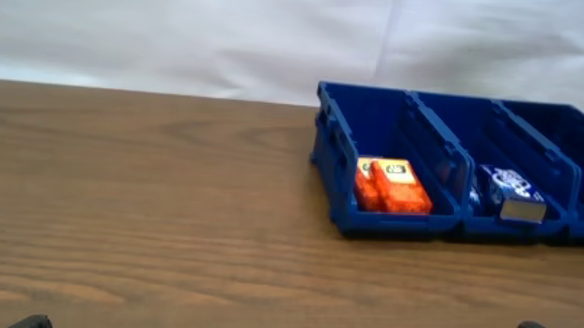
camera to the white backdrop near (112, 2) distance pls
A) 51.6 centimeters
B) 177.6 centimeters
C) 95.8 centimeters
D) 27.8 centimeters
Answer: A
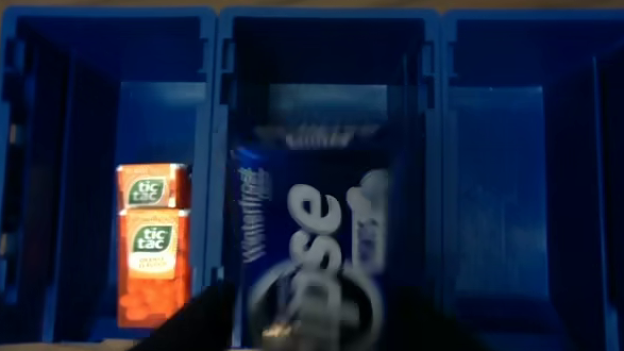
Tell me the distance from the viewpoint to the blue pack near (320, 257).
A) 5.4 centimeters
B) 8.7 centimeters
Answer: B
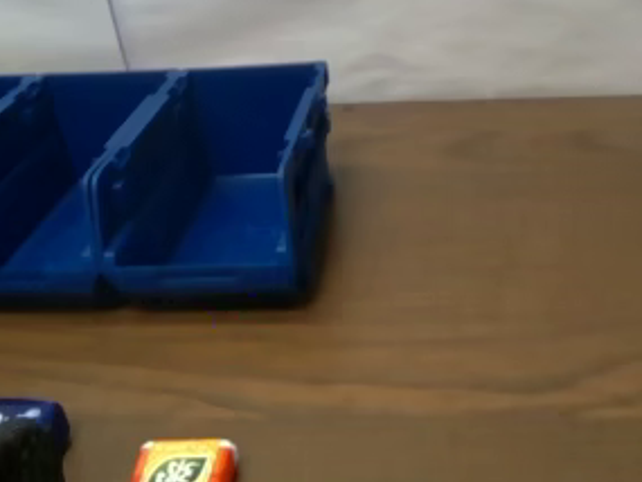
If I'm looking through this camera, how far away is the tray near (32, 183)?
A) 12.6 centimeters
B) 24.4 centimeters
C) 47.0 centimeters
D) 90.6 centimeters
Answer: C
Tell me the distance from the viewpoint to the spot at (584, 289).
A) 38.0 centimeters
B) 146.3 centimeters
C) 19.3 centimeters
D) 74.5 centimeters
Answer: A
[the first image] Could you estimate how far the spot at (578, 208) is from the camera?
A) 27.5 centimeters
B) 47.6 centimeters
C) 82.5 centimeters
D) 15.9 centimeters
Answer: B
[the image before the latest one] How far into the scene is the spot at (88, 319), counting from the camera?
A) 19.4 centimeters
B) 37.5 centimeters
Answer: A
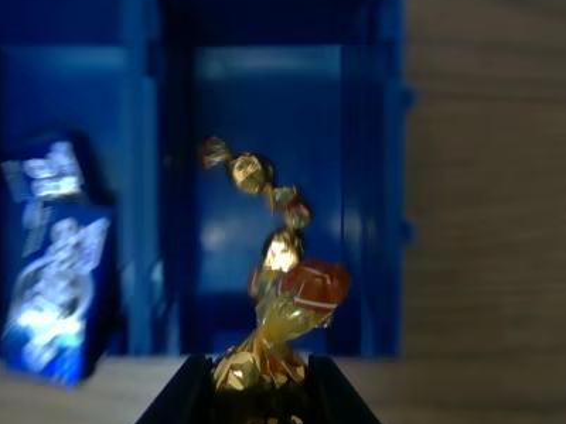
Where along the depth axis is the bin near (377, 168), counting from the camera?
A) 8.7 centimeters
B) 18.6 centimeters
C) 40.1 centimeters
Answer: B
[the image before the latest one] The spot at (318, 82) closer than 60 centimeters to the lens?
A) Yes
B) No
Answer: A
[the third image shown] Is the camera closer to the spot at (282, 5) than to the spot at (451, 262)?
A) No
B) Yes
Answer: A
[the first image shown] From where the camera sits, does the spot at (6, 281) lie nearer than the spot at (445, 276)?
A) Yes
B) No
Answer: A
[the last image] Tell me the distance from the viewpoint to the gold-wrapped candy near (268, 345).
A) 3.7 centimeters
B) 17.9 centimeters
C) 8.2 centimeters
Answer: C
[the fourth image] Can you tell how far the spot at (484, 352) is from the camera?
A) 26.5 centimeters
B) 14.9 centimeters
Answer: A
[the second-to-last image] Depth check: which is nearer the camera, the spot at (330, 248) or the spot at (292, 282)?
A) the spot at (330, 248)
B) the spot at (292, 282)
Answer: B
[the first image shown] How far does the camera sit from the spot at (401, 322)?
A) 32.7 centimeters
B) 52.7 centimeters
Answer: A
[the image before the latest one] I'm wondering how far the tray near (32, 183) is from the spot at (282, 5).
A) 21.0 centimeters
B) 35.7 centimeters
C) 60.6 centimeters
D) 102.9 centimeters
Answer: A
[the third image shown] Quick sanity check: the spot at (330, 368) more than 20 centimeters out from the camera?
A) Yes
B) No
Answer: A
